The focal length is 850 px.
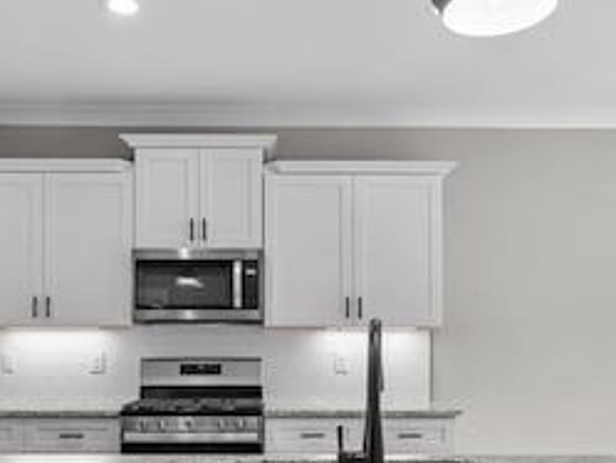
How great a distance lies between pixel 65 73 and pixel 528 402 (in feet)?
10.3

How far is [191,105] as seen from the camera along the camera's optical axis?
16.0 feet

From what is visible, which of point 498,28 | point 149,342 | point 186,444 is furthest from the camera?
point 149,342

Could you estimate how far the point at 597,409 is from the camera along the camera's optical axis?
496 cm

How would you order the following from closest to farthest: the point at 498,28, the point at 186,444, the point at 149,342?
the point at 498,28 → the point at 186,444 → the point at 149,342

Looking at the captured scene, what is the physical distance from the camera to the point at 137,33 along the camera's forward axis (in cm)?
385

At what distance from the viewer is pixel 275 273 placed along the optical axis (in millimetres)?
4548

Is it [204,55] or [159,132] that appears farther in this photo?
[159,132]

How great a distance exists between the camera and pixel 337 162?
4.70 meters

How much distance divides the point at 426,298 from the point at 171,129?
1.75 m

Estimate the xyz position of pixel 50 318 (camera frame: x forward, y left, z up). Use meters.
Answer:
(4.39, 1.35, -0.46)

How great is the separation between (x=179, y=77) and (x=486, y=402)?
8.19ft

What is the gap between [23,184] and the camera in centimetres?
451

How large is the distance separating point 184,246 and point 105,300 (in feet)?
1.67

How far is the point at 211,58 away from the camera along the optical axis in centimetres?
416

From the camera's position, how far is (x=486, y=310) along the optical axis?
5.00 metres

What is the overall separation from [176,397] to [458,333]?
5.51ft

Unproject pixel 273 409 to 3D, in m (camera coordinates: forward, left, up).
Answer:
(4.17, 0.17, -0.90)

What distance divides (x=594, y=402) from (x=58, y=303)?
3122 millimetres

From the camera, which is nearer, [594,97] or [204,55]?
[204,55]

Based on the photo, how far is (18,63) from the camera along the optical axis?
13.8 ft

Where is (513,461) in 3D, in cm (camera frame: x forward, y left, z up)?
(220, -54, -61)
